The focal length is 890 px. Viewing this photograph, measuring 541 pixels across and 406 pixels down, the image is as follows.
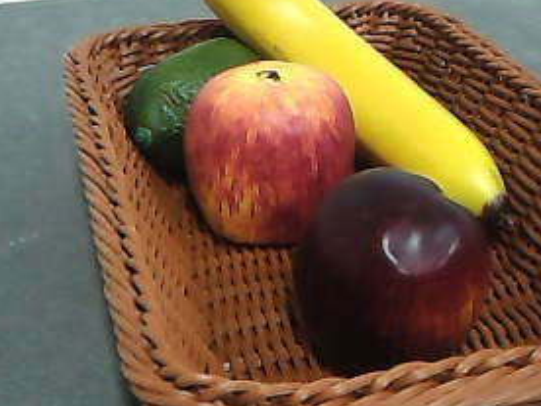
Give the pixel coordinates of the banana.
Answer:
[336, 61]

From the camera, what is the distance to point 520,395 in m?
0.22

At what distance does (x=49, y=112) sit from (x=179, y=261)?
0.685 ft

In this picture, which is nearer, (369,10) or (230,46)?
(230,46)

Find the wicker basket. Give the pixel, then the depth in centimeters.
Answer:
[159, 334], 23.2 centimeters

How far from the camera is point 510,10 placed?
66.1cm

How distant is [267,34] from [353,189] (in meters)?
0.15

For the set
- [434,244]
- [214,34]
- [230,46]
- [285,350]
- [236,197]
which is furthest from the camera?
[214,34]

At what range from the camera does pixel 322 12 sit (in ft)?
1.39

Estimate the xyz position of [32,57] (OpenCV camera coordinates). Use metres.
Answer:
(-0.159, -0.097, 0.592)

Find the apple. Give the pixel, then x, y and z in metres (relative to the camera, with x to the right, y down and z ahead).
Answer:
[269, 152], at (0.000, -0.019, 0.335)

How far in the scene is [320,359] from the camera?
12.26 inches

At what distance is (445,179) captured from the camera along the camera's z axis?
0.36 metres

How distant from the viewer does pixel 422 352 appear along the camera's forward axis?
0.914 ft

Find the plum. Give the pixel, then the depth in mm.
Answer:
(396, 267), 270 mm

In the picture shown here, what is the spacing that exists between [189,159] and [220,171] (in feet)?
0.07

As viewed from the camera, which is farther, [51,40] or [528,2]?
[528,2]

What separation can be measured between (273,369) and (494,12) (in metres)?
0.43

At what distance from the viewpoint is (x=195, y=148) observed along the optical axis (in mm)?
351

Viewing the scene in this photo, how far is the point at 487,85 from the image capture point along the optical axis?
40.6 centimetres

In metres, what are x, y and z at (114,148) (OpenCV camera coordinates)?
(-0.059, -0.021, 0.336)
